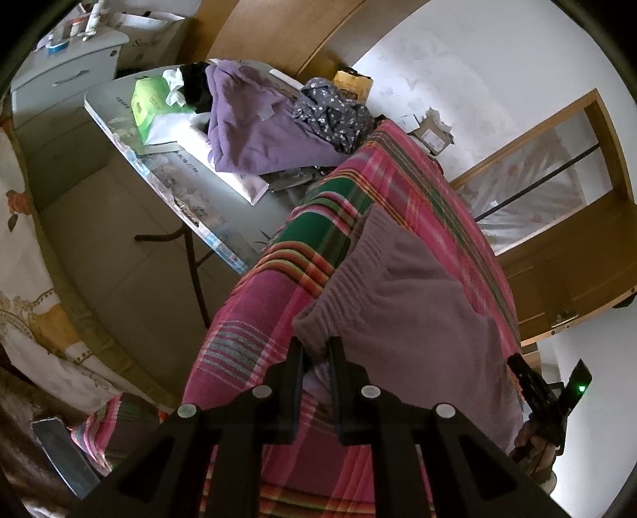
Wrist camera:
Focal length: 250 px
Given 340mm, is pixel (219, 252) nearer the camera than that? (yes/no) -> yes
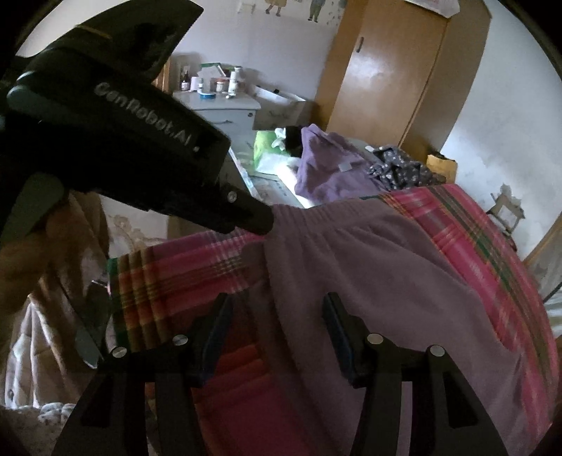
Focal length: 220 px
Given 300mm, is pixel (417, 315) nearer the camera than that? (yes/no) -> yes
